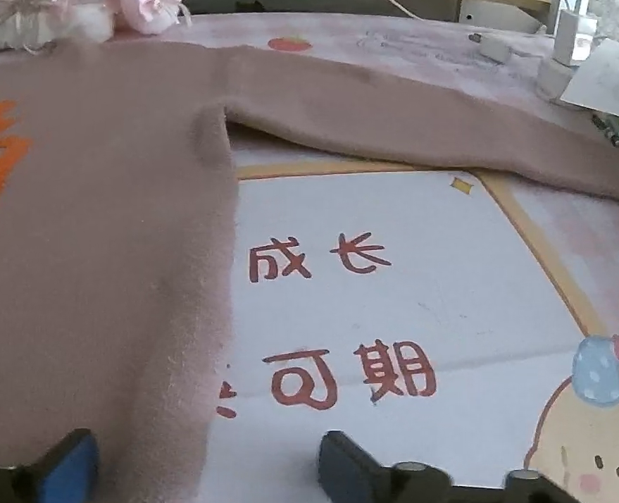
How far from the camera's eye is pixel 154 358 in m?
0.166

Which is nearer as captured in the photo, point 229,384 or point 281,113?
point 229,384

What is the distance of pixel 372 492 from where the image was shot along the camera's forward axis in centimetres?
9.4

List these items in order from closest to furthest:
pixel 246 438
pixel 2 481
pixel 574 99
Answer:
1. pixel 2 481
2. pixel 246 438
3. pixel 574 99

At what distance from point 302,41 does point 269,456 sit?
378 millimetres

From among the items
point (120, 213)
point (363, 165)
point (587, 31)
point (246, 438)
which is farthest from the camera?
point (587, 31)

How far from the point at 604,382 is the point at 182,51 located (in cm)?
35.7

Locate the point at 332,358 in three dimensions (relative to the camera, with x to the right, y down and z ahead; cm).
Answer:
(0.9, 3.8, 18.6)

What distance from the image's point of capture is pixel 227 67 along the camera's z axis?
1.187ft

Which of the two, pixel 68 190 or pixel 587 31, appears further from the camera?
pixel 587 31

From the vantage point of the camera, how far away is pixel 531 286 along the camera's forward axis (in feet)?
0.744

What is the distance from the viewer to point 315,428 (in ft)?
0.539

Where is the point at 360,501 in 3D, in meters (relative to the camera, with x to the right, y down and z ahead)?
(0.012, 0.050, 0.099)

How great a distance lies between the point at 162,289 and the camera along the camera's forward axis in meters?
0.191

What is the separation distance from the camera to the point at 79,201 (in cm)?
23.3

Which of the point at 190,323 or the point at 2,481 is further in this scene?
the point at 190,323

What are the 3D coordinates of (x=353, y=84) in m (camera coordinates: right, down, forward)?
(0.034, -0.117, 0.358)

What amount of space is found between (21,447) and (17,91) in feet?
0.973

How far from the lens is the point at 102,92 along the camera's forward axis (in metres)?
0.328

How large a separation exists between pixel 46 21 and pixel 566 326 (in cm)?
45.4

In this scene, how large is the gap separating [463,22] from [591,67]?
0.528 meters

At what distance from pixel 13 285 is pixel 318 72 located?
26.2 centimetres

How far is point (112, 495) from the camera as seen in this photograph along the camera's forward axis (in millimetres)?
128
